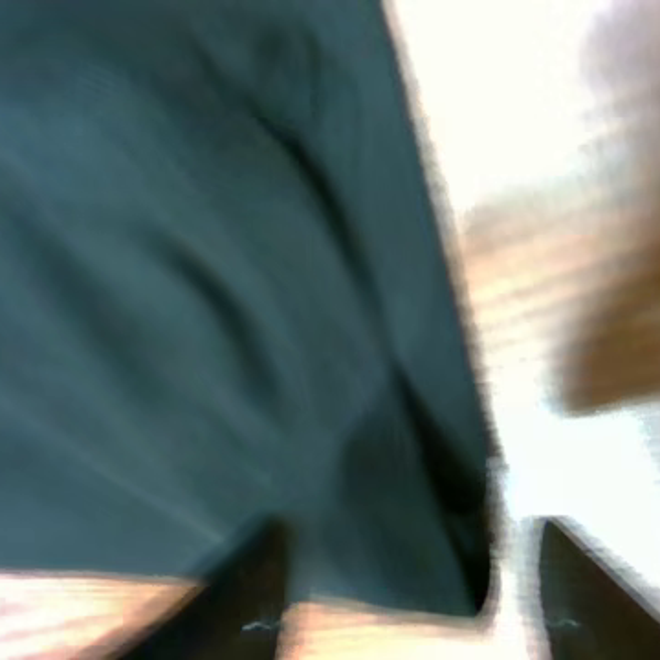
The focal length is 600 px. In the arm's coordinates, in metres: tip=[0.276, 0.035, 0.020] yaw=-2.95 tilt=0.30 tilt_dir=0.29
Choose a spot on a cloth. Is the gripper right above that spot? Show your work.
Cloth: pixel (149, 363)
Where the gripper would land: (452, 441)
Error right in the picture ≈ -0.071 m
Error up in the picture ≈ 0.007 m
Picture right, in the arm's axes = (cos(yaw), sin(yaw)) = (cos(-2.95), sin(-2.95)) = (-0.982, -0.190)
Picture up, in the arm's axes = (-sin(yaw), cos(yaw)) = (0.190, -0.982)
Move = error right · picture right + error up · picture up = -0.071 · (-0.982, -0.190) + 0.007 · (0.190, -0.982) = (0.071, 0.007) m
Target = tip + move = (0.276, 0.035) + (0.071, 0.007) = (0.347, 0.042) m
Length of the move = √(0.071² + 0.007²) = 0.071 m
Lined up (within 0.02 m)? 0.071 ≥ 0.02, so no
